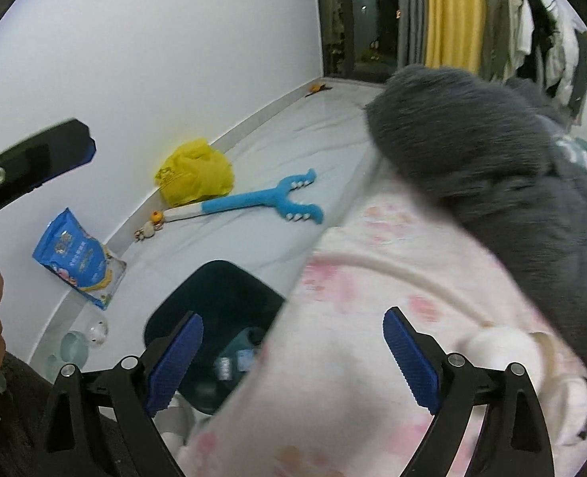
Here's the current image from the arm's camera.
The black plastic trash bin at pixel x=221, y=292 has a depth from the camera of 47.0cm.
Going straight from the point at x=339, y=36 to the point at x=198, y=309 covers 231.7cm.
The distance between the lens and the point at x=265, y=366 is 17.4cm.
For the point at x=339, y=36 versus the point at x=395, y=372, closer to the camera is the point at x=395, y=372.
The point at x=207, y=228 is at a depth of 87.8cm.
